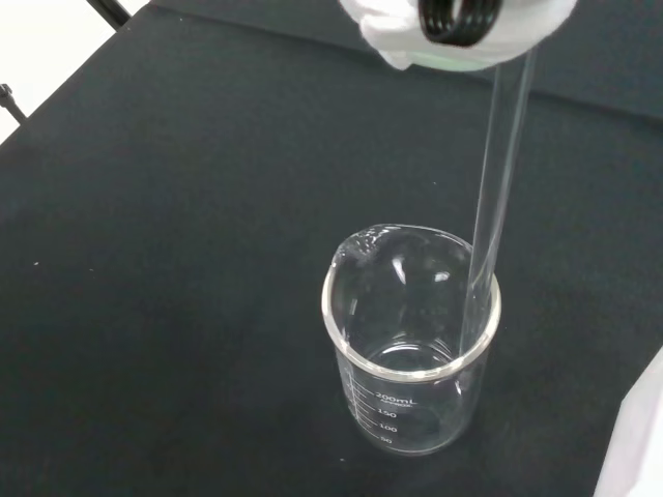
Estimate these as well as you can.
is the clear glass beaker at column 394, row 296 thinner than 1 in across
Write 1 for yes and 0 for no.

0

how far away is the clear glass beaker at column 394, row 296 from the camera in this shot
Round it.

11 in

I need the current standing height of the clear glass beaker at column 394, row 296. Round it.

4 in

